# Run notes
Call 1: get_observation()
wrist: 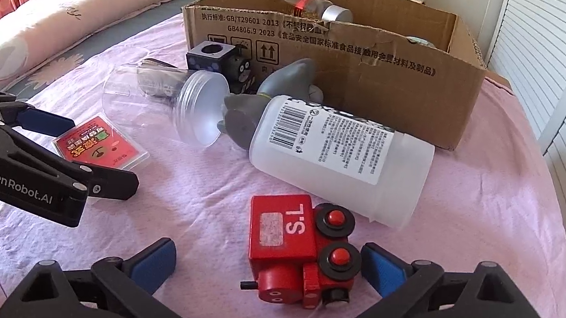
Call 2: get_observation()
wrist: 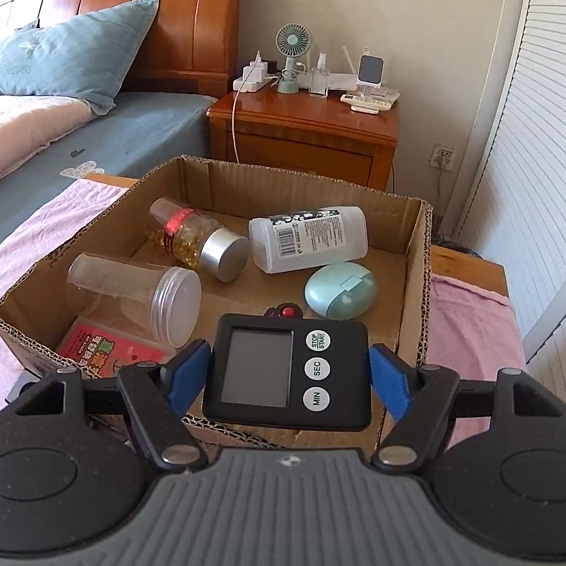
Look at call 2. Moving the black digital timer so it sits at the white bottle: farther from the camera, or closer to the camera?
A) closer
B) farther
B
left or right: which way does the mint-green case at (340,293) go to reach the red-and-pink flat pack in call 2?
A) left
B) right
A
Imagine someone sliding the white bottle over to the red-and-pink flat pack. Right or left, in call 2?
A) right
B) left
B
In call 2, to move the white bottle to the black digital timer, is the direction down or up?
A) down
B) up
A
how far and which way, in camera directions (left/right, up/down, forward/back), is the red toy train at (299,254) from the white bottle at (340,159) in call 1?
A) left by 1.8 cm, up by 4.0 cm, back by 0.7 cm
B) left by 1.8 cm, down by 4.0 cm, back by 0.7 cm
B
